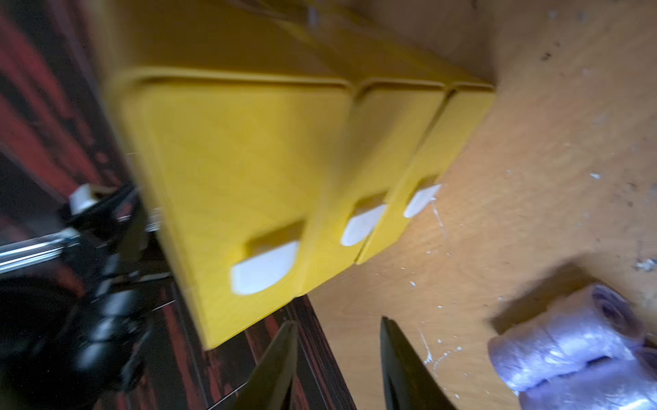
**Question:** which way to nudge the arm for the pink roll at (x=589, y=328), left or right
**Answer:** right

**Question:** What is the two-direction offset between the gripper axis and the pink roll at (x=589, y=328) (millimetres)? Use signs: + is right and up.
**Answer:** [160, -42]

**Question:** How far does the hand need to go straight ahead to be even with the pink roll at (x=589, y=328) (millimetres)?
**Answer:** 34

